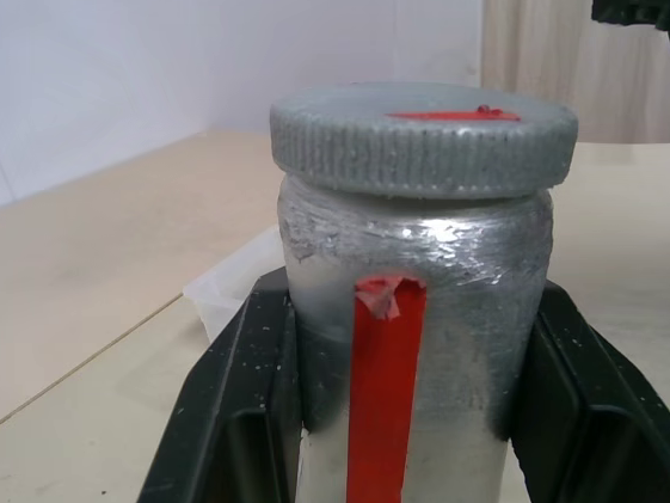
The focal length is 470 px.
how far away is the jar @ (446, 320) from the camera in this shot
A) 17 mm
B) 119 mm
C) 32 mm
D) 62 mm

D) 62 mm

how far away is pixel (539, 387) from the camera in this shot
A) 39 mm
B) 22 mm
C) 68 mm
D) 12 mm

C) 68 mm

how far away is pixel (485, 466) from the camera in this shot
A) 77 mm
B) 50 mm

A) 77 mm

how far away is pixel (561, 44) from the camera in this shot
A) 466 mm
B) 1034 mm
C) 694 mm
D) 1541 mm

B) 1034 mm

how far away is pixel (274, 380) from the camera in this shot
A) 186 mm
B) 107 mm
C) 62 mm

C) 62 mm

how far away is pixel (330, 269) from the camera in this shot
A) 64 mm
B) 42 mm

A) 64 mm

